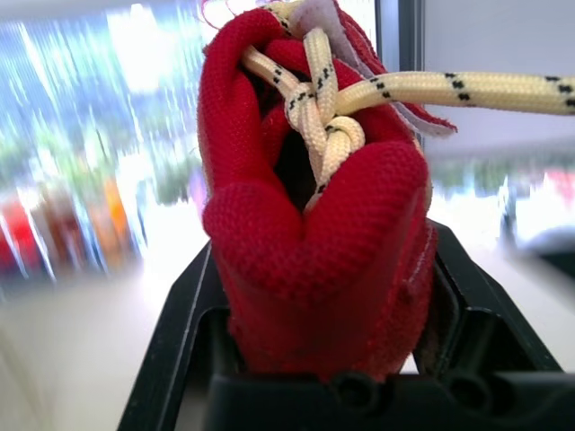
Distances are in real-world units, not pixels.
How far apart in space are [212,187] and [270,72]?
2.8 cm

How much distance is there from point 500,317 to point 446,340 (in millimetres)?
10

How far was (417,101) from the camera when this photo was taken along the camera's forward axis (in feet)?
0.205

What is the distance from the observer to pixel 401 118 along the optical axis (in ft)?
0.233

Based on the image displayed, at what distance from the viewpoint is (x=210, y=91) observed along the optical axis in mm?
68

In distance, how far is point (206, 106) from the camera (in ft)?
0.223

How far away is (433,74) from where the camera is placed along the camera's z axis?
6.1cm

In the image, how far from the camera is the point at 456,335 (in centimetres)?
6.2

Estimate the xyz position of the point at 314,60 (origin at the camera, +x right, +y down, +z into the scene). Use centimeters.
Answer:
(0.5, -3.1, 7.0)

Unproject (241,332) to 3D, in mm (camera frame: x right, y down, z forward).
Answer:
(-8, 20, 60)

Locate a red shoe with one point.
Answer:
(314, 215)

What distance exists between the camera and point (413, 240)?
59mm

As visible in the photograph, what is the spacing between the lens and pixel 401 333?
62mm
